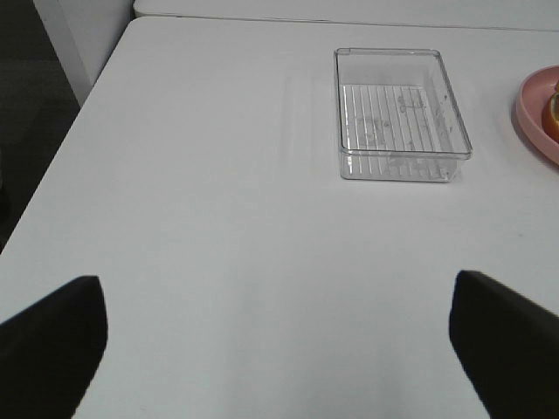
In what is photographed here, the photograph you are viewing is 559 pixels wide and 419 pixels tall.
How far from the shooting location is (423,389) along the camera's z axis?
0.33 metres

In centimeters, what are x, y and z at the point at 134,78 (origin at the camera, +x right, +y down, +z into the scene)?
(-19.6, -15.3, 59.1)

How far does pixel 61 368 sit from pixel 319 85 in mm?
531

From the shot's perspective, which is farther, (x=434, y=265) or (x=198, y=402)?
(x=434, y=265)

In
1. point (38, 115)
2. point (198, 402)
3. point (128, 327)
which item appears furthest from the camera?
point (38, 115)

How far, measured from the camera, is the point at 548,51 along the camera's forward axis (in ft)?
2.10

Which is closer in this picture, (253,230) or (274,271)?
(274,271)

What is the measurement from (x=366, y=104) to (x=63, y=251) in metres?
0.39

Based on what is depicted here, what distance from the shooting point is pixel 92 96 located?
0.56m

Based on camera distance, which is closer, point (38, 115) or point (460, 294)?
point (460, 294)

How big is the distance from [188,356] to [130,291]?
82 millimetres

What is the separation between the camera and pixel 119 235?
0.42 metres

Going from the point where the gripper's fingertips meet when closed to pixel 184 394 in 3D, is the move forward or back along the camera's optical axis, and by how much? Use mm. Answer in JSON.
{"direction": "forward", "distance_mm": 209}

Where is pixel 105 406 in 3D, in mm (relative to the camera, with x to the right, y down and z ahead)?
(-128, 161, 324)

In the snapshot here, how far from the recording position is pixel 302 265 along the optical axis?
40.4cm

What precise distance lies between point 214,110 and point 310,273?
0.26m

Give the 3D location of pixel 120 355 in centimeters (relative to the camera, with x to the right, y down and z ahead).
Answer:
(-12.6, 13.3, 34.9)

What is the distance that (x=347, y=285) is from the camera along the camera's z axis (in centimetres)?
39.1

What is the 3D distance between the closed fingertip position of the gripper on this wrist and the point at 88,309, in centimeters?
4.9

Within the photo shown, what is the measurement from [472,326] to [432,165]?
1.215ft

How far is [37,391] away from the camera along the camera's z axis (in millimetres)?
89

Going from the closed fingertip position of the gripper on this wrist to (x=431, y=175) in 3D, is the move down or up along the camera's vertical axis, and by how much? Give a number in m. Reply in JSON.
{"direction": "up", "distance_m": 0.048}

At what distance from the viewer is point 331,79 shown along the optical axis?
1.950 ft

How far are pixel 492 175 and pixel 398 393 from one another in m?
0.27

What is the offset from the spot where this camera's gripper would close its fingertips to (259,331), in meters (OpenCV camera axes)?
(-0.015, 0.086, 0.242)

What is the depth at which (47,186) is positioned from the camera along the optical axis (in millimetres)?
465

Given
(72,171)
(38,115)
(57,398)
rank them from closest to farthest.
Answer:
(57,398) < (72,171) < (38,115)
